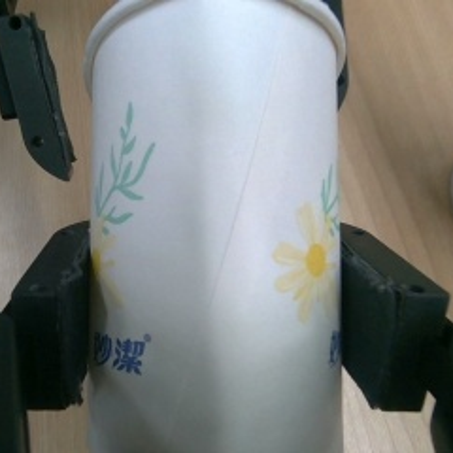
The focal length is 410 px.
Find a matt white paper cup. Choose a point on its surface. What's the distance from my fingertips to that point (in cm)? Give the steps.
Where the fingertips would meet: at (203, 250), depth ≈ 11.2 cm
Matt white paper cup: at (212, 70), depth ≈ 7.2 cm
Ahead = object depth - fingertip depth = 7.2 - 11.2 = -4.0 cm
Right of the fingertips ≈ -0.2 cm
Down from the fingertips ≈ -3.4 cm
Total distance = √(ahead² + right² + down²) = √((-4.0)² + (-0.2)² + (-3.4)²) = 5.3 cm
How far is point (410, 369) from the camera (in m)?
0.073
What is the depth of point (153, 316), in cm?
7.3
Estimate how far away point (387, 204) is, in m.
0.217
